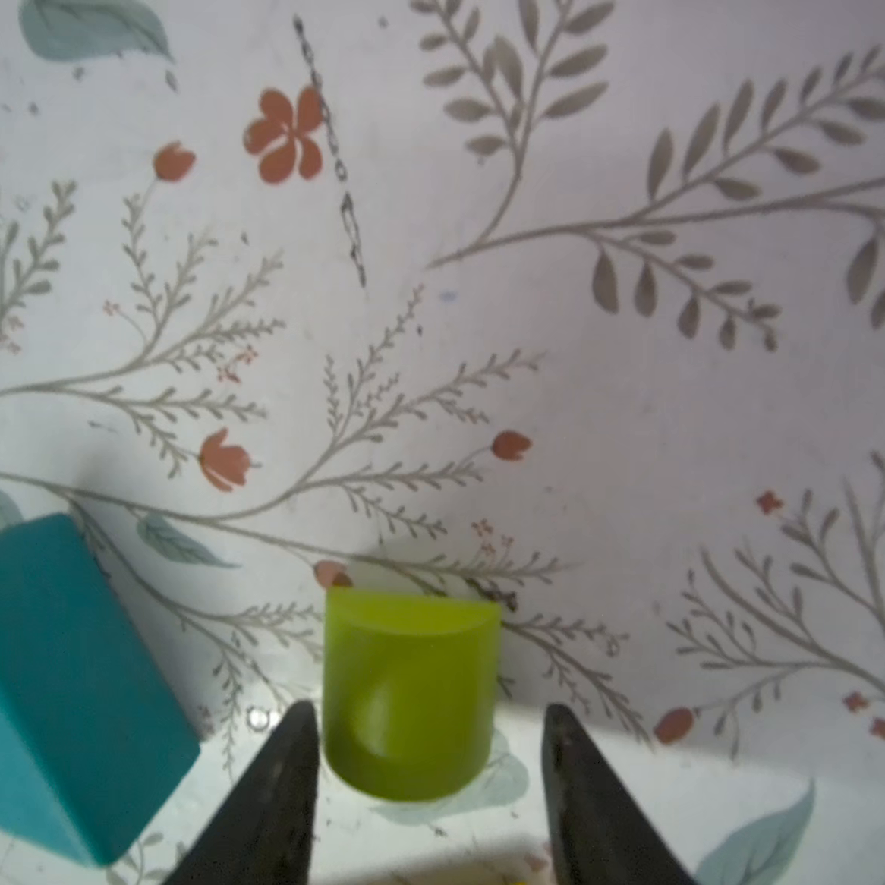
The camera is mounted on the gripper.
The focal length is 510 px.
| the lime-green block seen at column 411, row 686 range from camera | 0.08 m |
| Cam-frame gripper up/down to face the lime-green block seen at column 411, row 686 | Up |
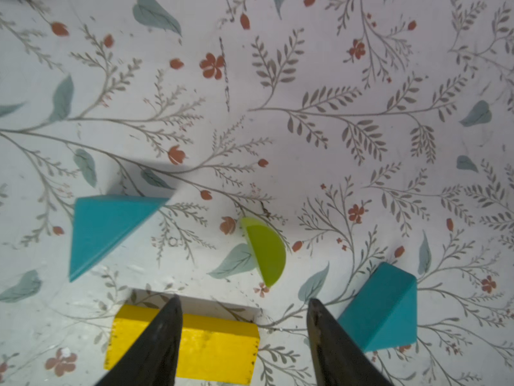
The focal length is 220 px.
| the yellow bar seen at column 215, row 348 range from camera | 0.13 m |
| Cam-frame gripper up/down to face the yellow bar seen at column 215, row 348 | Down |
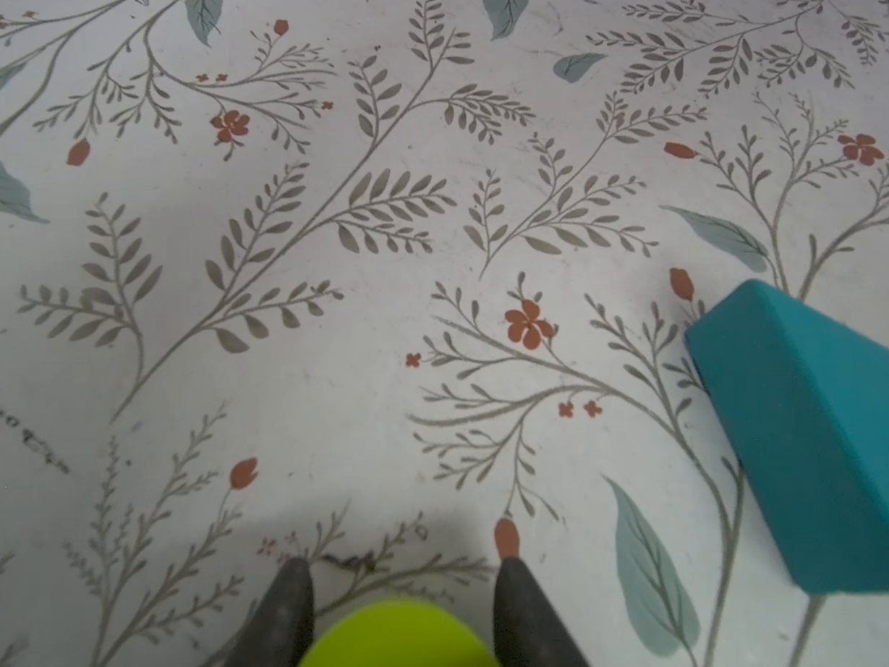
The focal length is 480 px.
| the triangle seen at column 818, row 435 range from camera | 0.09 m |
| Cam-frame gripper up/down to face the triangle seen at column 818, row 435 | Up |
